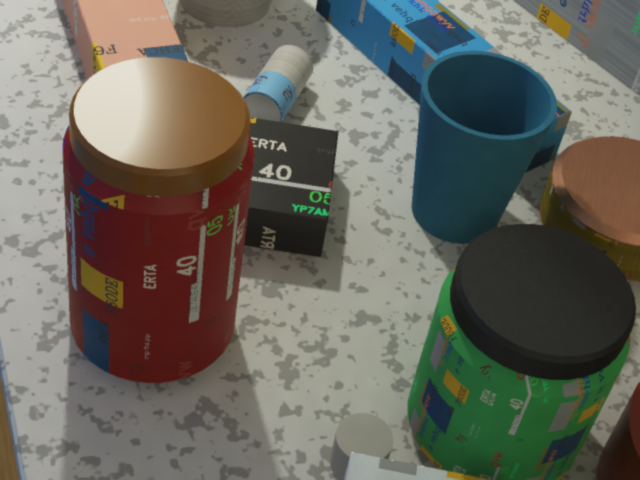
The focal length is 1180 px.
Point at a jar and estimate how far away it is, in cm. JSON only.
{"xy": [155, 216], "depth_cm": 46.4}
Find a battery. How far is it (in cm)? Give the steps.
Pixel: (279, 83)
Edges: (260, 72), (296, 96)
Size in pixels = √((296 - 260)² + (96 - 72)²) = 43 px
Physical size ≈ 2.5 cm
Depth = focal length × physical size / size in pixels = 1180 × 2.5 / 43 = 68.6 cm
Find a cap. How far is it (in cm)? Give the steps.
Pixel: (359, 440)
Edges: (331, 454), (388, 427)
Size in pixels = √((388 - 331)² + (454 - 427)²) = 63 px
Physical size ≈ 2.8 cm
Depth = focal length × physical size / size in pixels = 1180 × 2.8 / 63 = 52.4 cm
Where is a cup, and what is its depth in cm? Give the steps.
Pixel: (469, 160)
Edges: (417, 143), (535, 152)
Size in pixels = √((535 - 417)² + (152 - 143)²) = 118 px
Physical size ≈ 6.0 cm
Depth = focal length × physical size / size in pixels = 1180 × 6.0 / 118 = 60.0 cm
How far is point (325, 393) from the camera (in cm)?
55.8
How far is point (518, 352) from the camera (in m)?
0.46
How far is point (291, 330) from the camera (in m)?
0.58
